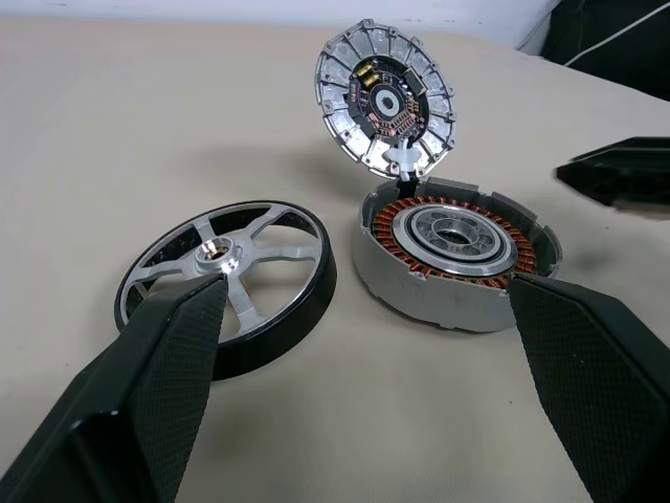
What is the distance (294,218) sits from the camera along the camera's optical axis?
17.2 cm

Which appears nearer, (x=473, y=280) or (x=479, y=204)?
(x=473, y=280)

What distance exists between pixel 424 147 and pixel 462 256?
0.081 meters

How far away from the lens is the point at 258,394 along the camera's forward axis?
0.454 feet

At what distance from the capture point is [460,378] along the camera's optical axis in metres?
0.154

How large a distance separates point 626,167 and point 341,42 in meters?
0.151

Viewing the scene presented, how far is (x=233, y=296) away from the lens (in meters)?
0.138

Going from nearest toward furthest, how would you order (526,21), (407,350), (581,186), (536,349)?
(536,349)
(407,350)
(581,186)
(526,21)

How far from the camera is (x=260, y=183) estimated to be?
259 mm

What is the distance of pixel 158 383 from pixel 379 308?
12.5 centimetres

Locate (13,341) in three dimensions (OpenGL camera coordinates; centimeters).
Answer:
(-11.9, -3.2, -14.9)

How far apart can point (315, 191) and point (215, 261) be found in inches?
4.80

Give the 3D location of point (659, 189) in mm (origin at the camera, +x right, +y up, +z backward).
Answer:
(146, 30, -180)

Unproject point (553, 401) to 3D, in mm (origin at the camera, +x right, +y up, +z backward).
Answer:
(45, -30, -83)

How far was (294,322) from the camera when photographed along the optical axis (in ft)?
0.429

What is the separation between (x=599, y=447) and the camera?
0.068 m

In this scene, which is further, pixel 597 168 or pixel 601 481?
pixel 597 168

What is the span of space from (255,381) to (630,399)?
0.111 m

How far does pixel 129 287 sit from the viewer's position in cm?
15.3

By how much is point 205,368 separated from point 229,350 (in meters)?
0.039

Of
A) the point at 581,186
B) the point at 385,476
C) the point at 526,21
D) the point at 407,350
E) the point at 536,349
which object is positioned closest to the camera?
the point at 536,349

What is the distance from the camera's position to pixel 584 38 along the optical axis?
82.6cm

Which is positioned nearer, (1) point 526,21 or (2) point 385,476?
(2) point 385,476
